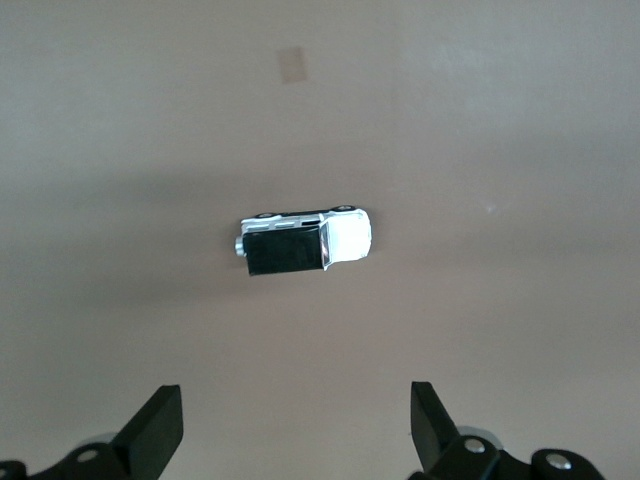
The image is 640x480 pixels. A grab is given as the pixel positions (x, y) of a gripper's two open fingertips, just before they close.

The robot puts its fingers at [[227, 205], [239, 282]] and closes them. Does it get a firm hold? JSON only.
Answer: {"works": false, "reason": "slips"}

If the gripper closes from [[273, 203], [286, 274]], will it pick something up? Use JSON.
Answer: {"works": true}

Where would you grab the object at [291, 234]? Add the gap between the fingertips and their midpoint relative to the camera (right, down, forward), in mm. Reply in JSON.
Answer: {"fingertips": [[301, 197], [305, 275]], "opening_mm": 82, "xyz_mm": [-20, -6, 388]}

